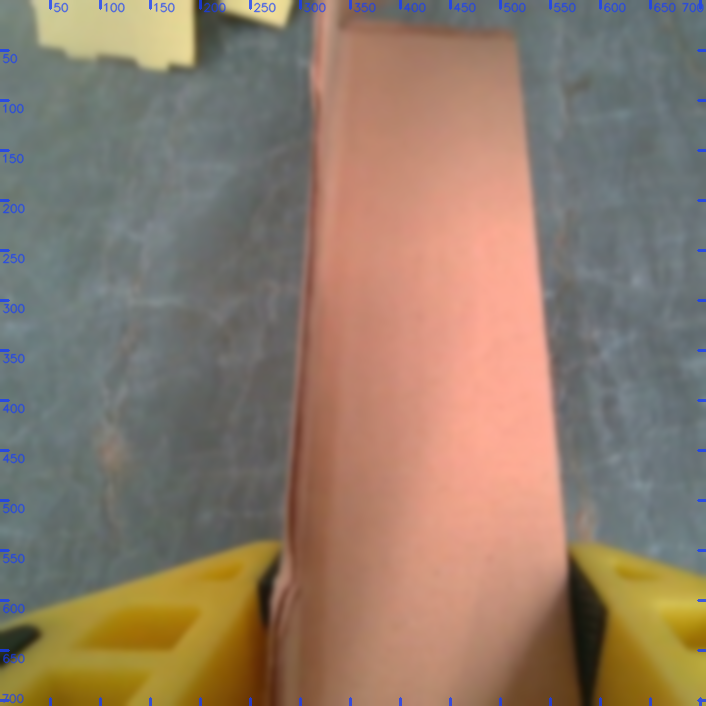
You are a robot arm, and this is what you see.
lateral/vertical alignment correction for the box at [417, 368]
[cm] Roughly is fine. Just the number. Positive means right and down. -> +0, -3
